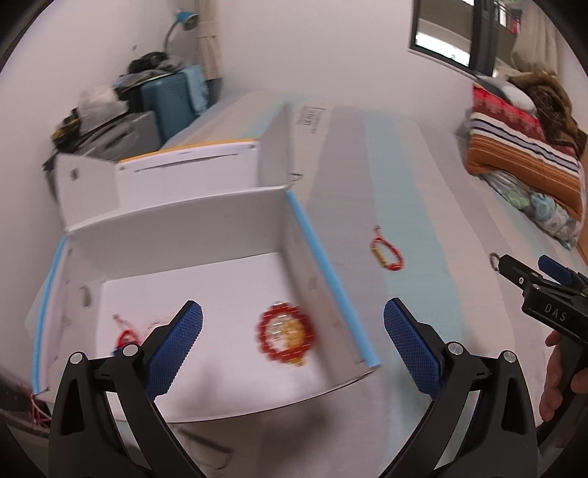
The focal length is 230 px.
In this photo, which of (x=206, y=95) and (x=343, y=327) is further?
(x=206, y=95)

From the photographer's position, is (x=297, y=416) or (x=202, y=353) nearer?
(x=297, y=416)

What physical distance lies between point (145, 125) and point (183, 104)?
0.251 metres

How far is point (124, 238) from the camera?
24.9 cm

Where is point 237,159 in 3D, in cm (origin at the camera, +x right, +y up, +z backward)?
(-12.3, 18.3, -47.0)

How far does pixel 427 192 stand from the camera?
557 mm

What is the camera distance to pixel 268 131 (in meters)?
0.388

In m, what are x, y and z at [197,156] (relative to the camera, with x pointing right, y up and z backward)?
(-0.209, 0.187, -0.440)

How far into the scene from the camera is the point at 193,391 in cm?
20.6

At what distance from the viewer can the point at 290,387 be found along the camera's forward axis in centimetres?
22.5

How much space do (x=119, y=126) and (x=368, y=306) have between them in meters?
0.905

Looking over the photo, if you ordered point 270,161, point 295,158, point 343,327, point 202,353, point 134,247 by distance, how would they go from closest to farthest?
point 343,327
point 202,353
point 134,247
point 270,161
point 295,158

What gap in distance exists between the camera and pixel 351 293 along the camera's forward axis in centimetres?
32.0

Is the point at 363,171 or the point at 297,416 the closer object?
the point at 297,416

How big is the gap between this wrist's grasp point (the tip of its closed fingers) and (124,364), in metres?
0.097

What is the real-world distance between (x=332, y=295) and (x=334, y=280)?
0.014 metres

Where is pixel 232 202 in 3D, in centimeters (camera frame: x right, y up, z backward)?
(-7.6, 4.9, -27.6)

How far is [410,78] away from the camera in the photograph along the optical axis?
2.644 ft

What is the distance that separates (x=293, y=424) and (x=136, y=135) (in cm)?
90.7

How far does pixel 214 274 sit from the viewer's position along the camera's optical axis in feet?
1.064

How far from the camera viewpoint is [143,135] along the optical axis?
636 mm

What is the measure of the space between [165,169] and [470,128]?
1154 millimetres

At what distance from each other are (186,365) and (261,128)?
30.92 inches

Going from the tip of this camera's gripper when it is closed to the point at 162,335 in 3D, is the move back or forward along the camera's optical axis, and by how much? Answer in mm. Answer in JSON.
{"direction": "back", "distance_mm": 55}

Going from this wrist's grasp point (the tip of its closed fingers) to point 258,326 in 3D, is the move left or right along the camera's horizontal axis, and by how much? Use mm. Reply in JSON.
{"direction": "left", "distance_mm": 43}

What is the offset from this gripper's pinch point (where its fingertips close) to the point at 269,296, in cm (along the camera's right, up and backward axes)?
(-3.3, -4.1, -17.7)

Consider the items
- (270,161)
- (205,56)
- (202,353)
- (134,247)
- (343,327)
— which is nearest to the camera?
(343,327)
